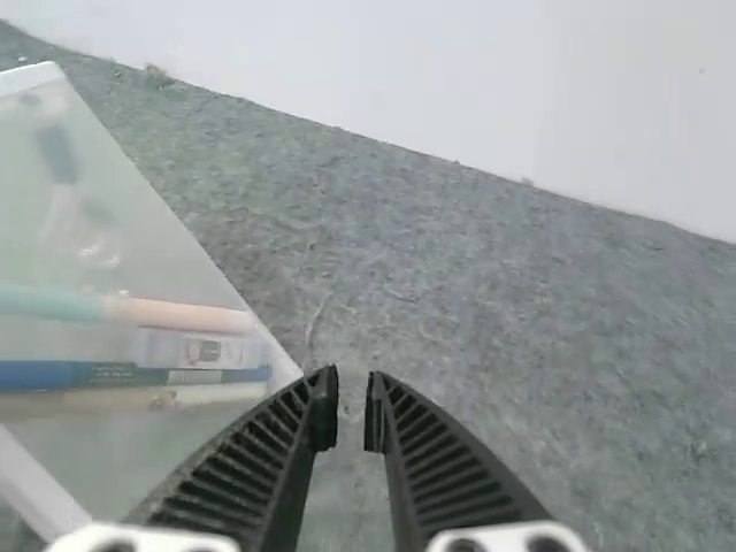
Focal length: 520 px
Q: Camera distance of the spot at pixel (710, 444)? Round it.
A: 11 in
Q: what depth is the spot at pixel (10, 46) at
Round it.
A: 22 in
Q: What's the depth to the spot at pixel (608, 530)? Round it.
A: 10 in
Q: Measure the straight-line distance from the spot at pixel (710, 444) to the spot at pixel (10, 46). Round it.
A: 29 in
